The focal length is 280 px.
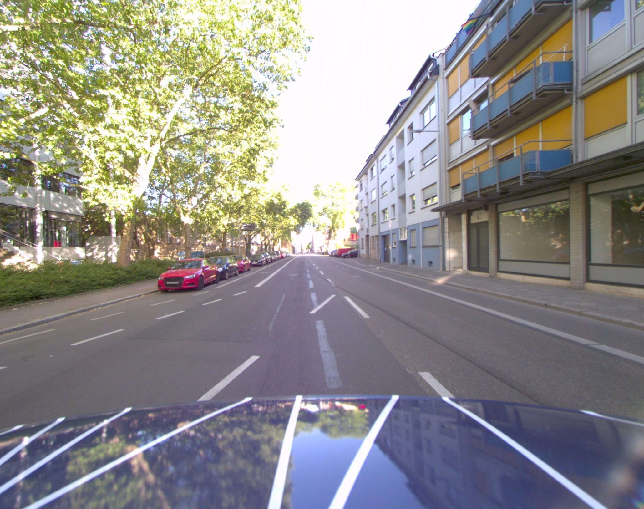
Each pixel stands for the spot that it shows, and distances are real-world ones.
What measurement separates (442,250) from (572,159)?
867 centimetres

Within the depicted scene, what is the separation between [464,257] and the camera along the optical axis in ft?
52.3

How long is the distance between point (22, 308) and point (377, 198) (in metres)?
31.3

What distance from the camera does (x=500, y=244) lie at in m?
13.3

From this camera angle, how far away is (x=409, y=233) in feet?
78.9

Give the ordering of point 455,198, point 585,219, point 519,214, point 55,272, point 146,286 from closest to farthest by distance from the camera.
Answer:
point 585,219 < point 55,272 < point 519,214 < point 146,286 < point 455,198

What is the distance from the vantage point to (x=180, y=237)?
53.8 metres

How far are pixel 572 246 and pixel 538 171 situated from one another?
2.65 metres

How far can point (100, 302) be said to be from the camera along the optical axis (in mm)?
9651

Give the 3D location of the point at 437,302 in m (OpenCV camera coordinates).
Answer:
(3.57, 1.52, 9.31)

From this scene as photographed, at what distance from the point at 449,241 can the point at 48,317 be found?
1843 cm

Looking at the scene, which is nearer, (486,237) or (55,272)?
(55,272)

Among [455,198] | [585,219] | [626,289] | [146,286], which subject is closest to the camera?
[626,289]

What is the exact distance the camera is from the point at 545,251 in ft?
44.7

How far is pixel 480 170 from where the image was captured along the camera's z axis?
12.0 metres

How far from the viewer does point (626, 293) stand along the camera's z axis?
8.47m

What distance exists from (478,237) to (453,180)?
4131 mm

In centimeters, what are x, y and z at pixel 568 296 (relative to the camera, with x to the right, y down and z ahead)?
(751, 129, 940)

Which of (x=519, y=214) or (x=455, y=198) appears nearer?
(x=519, y=214)

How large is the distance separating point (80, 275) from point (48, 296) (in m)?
2.74

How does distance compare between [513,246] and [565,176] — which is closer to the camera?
[565,176]

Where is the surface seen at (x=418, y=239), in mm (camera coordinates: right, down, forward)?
(7177, -1114, 22246)

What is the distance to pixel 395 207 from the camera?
28.6 m
